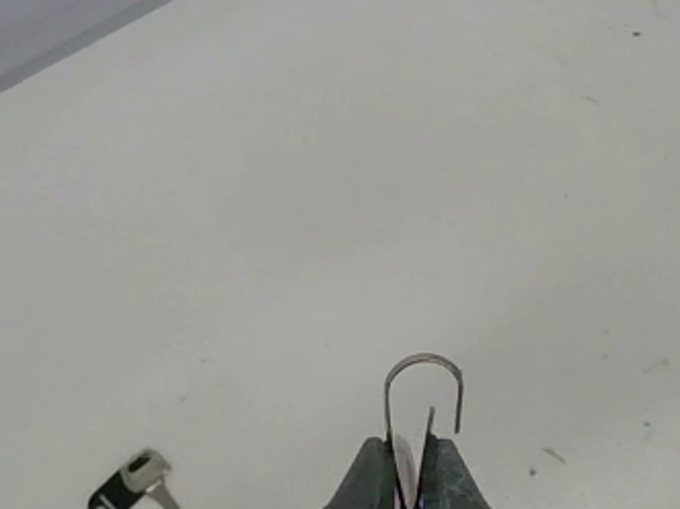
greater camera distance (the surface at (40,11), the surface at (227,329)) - The surface at (40,11)
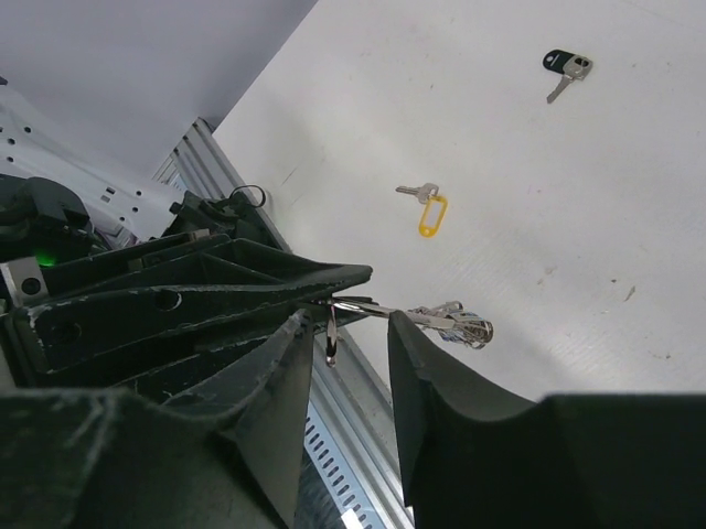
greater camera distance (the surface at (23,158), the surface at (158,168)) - The surface at (158,168)
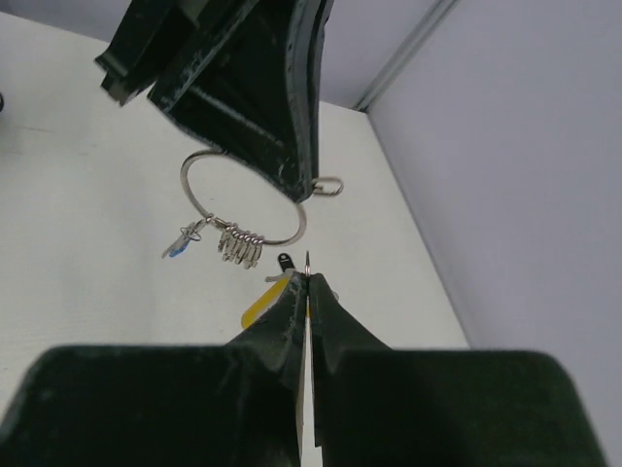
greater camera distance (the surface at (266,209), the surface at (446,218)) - The surface at (446,218)
